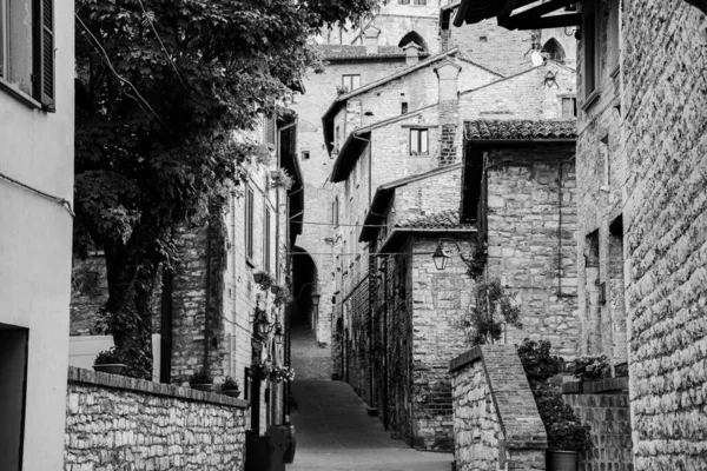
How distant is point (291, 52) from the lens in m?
14.6

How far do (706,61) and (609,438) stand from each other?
6314 millimetres

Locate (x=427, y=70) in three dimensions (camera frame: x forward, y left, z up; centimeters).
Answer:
(4309, -248, 558)

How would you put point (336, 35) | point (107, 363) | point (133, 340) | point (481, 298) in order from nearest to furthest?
point (107, 363), point (133, 340), point (481, 298), point (336, 35)

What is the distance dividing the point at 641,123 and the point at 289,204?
1104 inches

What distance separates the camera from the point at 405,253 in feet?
97.7

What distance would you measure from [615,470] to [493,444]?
102 inches

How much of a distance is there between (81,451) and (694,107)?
5783mm

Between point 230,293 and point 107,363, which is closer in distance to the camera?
point 107,363

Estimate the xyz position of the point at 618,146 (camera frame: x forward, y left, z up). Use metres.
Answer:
(14.78, -3.06, 1.03)

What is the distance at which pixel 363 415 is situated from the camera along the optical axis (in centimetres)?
3578

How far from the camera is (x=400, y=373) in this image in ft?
103

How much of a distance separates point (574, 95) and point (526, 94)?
134cm

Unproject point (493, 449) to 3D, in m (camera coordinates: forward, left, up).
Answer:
(14.80, -1.62, -2.47)

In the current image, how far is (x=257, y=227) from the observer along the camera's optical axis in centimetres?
2658

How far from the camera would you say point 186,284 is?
20953mm

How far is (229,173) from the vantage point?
1497 centimetres

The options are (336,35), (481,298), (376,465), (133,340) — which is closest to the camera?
(133,340)

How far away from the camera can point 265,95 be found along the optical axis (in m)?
14.5

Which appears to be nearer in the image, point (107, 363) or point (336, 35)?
point (107, 363)

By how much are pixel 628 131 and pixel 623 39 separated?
0.76 metres

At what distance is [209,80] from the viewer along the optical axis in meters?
14.0

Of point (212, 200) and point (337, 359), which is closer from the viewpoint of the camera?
point (212, 200)
